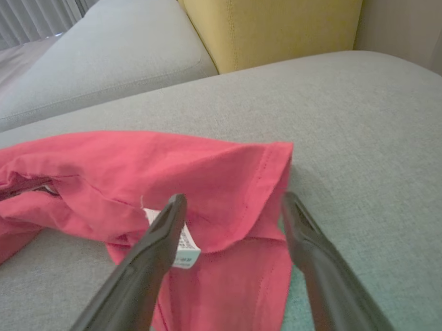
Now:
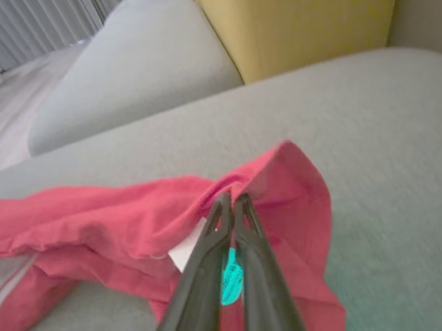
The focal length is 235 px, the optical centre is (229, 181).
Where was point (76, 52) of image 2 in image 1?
[51, 41]
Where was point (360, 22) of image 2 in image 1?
[328, 27]
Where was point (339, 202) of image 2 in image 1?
[295, 166]
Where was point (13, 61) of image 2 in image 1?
out of view
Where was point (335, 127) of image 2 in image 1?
[297, 107]
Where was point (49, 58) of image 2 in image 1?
[22, 49]
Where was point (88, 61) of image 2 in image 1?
[64, 47]
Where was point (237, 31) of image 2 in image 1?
[215, 26]
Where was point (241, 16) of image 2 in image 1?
[219, 10]
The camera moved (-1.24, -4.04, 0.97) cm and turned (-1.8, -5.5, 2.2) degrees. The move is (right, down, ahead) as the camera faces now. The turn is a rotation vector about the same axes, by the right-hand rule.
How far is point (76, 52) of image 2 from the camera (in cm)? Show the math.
Same point in image 1: (51, 41)
Lens distortion: too large to triangulate
Depth by eye ≈ 262.5 cm
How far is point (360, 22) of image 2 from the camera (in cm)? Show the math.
Same point in image 1: (328, 27)
Lens distortion: too large to triangulate
Depth by eye ≈ 43.6 cm
